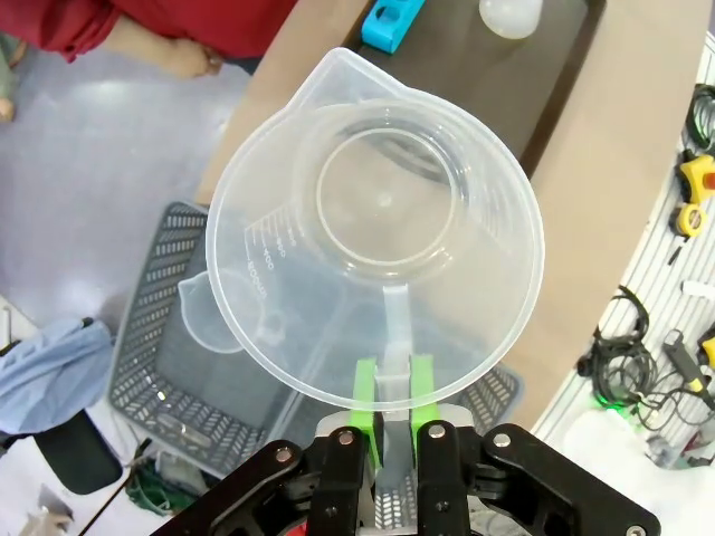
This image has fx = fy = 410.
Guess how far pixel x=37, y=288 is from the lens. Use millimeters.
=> 1554
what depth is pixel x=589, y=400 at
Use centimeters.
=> 68.6
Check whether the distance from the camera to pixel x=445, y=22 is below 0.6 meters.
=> Yes.
